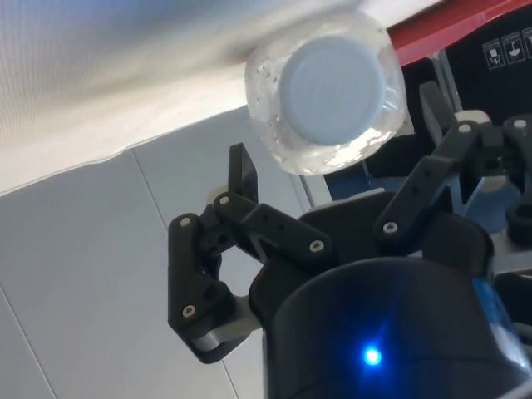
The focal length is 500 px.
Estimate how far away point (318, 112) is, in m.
0.14
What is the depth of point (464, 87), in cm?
214.2
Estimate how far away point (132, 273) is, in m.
1.18
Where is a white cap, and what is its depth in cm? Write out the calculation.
Location: (331, 85)
Edge pixels: (332, 36), (332, 145)
Size in the image = 145 − 36 = 109 px
Physical size ≈ 3.0 cm
Depth = focal length × physical size / size in the image = 500 × 3.0 / 109 = 13.8 cm
